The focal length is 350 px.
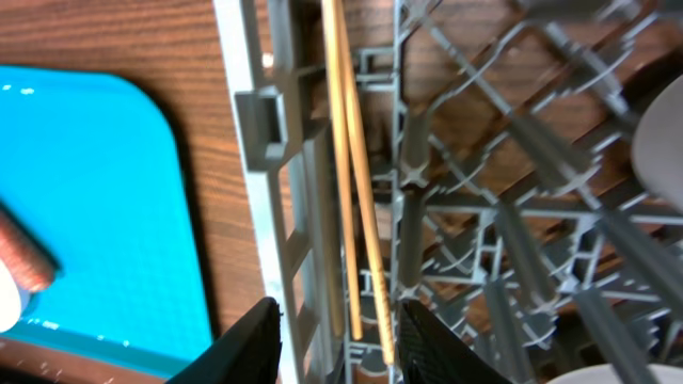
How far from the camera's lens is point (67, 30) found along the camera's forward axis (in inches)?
9.37

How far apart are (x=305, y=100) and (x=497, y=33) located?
10.5 centimetres

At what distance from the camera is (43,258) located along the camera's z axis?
0.329 metres

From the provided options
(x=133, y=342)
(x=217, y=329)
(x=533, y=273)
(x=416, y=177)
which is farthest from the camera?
(x=133, y=342)

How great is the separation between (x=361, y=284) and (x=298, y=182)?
0.112 m

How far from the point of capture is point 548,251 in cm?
20.5

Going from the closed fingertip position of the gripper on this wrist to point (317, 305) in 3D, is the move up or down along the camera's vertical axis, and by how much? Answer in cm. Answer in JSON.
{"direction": "down", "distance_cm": 3.0}

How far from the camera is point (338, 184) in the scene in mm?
195

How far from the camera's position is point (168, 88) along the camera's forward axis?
0.238 meters

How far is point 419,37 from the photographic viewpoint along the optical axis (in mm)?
188

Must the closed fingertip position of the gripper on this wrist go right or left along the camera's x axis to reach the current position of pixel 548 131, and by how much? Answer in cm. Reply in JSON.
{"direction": "right", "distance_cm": 8.6}

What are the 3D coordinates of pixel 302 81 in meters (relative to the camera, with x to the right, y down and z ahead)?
(-0.017, -0.051, 0.162)

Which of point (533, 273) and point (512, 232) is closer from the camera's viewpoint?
point (533, 273)

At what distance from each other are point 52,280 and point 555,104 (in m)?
0.441

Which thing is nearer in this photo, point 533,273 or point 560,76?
point 533,273

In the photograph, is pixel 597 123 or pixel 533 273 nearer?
pixel 533 273

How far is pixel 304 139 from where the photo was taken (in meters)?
0.164

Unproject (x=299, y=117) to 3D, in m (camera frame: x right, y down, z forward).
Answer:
(-0.017, -0.033, 0.155)

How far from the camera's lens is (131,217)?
0.294 metres

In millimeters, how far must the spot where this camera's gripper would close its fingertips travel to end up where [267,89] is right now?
82

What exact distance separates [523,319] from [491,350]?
0.038 m

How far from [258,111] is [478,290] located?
0.183 metres

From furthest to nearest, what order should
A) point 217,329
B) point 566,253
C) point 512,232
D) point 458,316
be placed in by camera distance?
point 217,329
point 458,316
point 566,253
point 512,232

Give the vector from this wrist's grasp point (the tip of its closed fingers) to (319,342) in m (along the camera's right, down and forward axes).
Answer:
(-0.011, 0.052, 0.103)

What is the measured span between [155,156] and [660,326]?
35.7 centimetres

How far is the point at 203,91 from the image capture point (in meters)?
0.233

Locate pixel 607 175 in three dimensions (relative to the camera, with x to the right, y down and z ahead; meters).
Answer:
(0.150, -0.008, 0.191)
